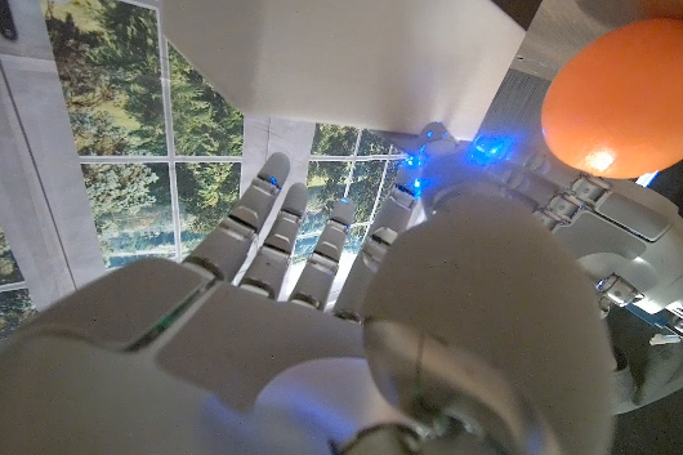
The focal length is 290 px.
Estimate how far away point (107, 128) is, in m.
0.400
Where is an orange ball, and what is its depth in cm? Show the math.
Pixel: (638, 98)
Opposite edges: (607, 35), (671, 164)
Size in pixels = sqrt((671 - 607)^2 + (164 - 35)^2) = 144 px
Actual size ≈ 6.8 cm
Distance from the camera = focal length * actual size / size in pixels = 290 * 6.8 / 144 = 13.7 cm
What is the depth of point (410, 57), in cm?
11.8
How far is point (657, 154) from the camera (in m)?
0.142
